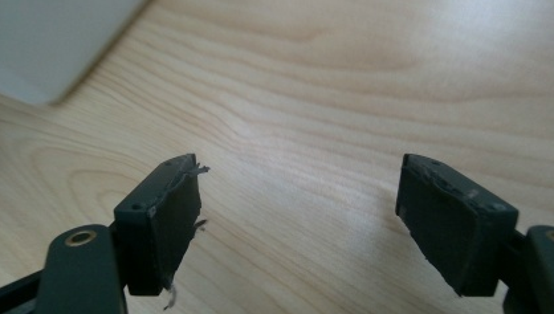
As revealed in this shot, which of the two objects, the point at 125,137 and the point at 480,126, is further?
the point at 125,137

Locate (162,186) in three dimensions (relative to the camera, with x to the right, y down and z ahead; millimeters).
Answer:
(-30, 8, 75)

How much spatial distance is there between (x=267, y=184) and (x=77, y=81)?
0.129 m

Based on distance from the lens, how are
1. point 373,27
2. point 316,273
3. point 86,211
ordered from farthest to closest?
point 373,27, point 86,211, point 316,273

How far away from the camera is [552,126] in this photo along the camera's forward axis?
11.6 cm

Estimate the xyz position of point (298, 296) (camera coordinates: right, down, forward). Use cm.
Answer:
(0.8, 5.0, 10.4)

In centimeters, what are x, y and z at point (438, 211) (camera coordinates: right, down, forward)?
(4.2, 1.4, 7.4)

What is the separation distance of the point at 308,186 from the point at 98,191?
0.316 ft

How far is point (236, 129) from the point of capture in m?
0.136

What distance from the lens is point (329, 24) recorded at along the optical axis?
15.4cm

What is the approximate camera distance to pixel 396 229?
0.356 ft

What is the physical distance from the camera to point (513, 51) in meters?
0.133

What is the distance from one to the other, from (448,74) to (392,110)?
0.032 metres

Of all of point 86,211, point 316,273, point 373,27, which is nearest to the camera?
point 316,273

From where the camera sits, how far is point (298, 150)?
12.7 cm

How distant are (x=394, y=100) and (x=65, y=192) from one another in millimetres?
159

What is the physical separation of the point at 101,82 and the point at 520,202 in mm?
204

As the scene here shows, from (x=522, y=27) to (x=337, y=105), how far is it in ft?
0.319

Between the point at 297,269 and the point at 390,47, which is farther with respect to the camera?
the point at 390,47

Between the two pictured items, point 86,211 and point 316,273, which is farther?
point 86,211

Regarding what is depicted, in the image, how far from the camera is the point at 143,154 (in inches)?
5.39

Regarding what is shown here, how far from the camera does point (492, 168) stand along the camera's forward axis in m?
0.113

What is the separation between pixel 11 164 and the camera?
14.5 centimetres
